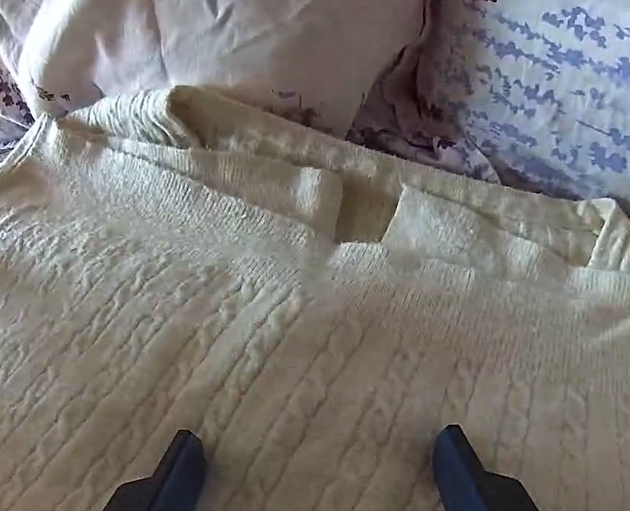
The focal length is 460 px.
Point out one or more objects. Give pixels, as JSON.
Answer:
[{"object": "cream cable-knit sweater", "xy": [320, 324]}]

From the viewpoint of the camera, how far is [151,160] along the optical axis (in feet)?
0.657

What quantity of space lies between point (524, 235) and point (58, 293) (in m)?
0.183

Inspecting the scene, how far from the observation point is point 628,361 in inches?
5.19

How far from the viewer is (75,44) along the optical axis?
0.175 meters

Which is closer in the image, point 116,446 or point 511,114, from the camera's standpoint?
point 116,446

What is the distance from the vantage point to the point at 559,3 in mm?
133

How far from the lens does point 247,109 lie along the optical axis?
179 mm

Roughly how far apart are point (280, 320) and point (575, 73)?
0.464 ft

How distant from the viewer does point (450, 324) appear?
14.4 cm

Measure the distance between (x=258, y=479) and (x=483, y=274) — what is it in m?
0.109

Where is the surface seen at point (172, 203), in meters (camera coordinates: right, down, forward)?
(-0.062, -0.024, 0.194)

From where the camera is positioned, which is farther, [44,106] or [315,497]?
[44,106]

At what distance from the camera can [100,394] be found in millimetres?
124

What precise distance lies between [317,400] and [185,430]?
0.038 m

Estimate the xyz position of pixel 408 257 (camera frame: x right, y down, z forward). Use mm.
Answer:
(36, 0, 173)

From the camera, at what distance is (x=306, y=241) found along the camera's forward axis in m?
0.178

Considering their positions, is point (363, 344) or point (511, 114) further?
point (511, 114)
